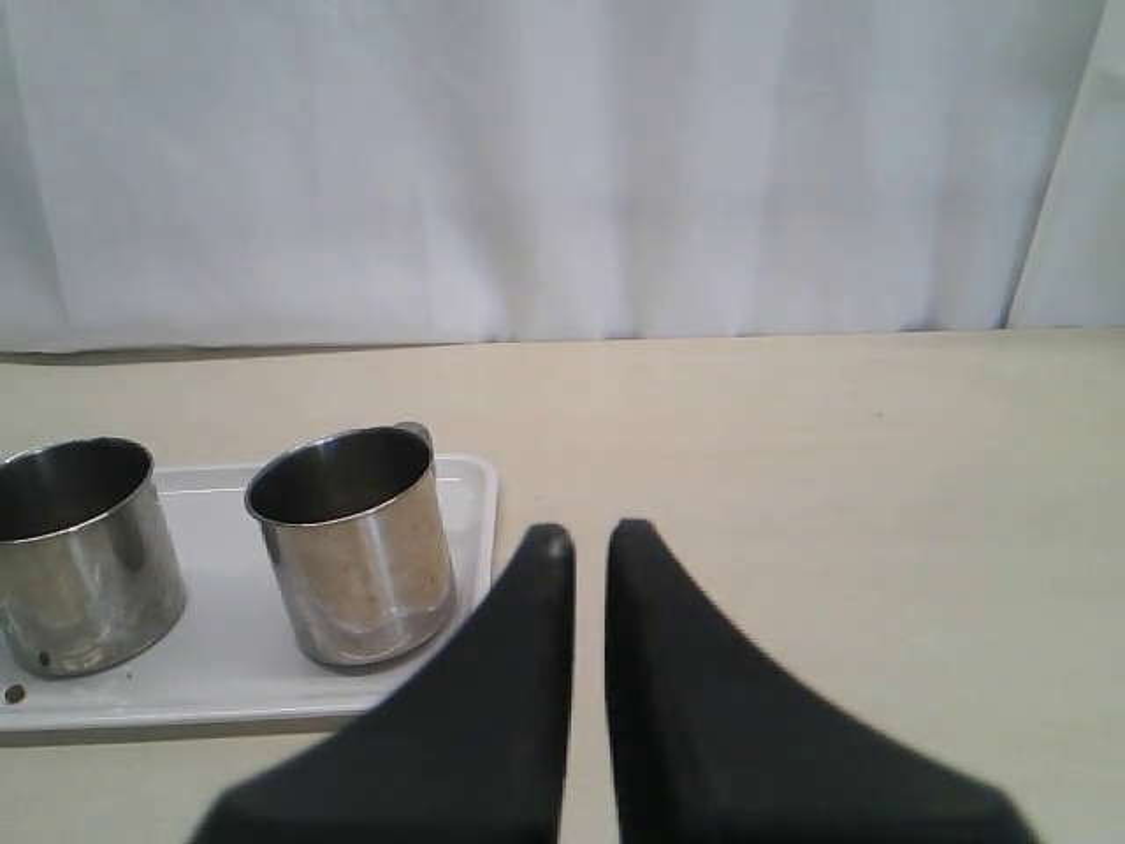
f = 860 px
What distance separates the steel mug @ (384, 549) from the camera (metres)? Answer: ~0.364 m
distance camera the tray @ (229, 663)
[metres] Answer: ~0.401 m
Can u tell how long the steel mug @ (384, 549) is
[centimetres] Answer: ~10.6 cm
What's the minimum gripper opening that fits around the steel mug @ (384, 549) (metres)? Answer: ~0.072 m
